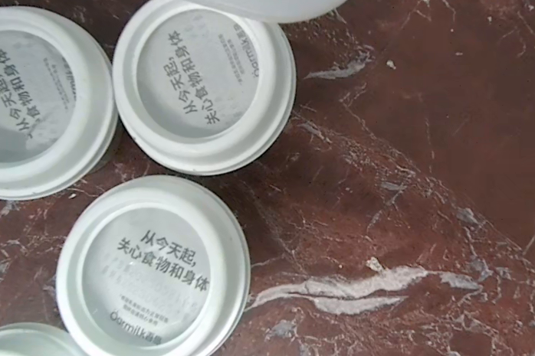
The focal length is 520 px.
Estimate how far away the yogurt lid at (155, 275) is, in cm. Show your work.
Real span ≈ 6.9 cm
Opposite edges: (69, 233), (238, 317)
Span in the image = √((238 - 69)² + (317 - 233)²) = 189 px
Depth = focal length · real span / span in the image = 520 · 6.9 / 189 = 19.0 cm
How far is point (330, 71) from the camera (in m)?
0.28
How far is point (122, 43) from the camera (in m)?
0.20
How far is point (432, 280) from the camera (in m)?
0.27
